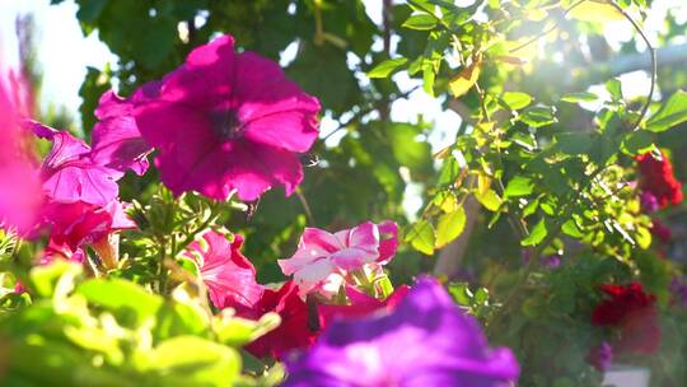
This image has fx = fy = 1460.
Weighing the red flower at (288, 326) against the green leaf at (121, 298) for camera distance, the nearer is the green leaf.
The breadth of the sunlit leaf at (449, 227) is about 18 millimetres.
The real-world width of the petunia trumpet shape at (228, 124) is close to 82 millimetres.
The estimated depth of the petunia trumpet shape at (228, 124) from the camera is 649 millimetres.
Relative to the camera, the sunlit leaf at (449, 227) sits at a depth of 1031 millimetres.
